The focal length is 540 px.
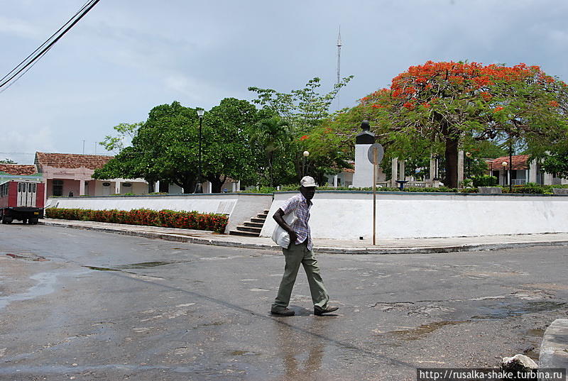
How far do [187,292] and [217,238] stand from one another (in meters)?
10.6

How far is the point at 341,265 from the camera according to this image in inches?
461

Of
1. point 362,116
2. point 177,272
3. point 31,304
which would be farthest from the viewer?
point 362,116

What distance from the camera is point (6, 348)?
17.0 ft

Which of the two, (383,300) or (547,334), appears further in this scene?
(383,300)

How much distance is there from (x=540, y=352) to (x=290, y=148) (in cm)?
3171

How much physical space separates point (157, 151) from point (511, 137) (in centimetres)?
2546

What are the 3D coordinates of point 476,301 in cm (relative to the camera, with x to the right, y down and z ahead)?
(269, 156, 751)

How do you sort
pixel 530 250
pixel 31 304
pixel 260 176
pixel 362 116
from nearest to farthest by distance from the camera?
1. pixel 31 304
2. pixel 530 250
3. pixel 362 116
4. pixel 260 176

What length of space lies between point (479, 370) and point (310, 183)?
309 centimetres

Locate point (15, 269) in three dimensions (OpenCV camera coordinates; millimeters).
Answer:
(-5479, 1607, 10969)

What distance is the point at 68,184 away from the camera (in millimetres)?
56312

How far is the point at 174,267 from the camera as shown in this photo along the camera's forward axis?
11.4 metres

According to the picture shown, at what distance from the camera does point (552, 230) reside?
67.3 ft

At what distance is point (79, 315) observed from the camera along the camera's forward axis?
21.7 feet

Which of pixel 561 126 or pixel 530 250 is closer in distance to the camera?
pixel 530 250

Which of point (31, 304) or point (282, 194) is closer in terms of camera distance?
point (31, 304)

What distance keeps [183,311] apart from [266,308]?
1.08m

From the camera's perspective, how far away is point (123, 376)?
4.37 m

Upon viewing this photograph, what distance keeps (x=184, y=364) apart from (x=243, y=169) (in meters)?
33.5

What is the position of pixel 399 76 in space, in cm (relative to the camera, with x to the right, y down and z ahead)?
(520, -512, 2423)

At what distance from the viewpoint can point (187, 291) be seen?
27.2ft

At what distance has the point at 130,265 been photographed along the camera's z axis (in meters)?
11.8
